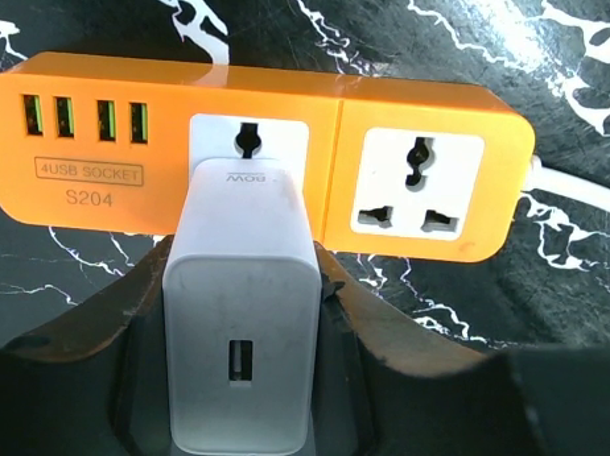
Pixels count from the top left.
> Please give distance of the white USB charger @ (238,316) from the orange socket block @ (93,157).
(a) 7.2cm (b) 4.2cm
a
